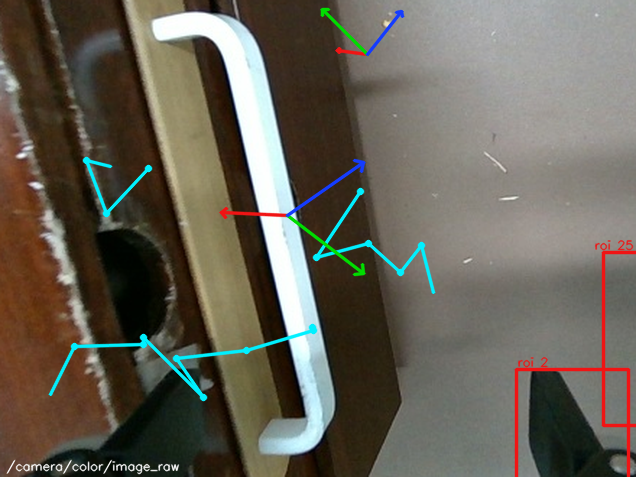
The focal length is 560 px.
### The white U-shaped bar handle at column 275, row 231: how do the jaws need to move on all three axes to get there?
Left by 3.3 centimeters; up by 3.9 centimeters; forward by 3.1 centimeters.

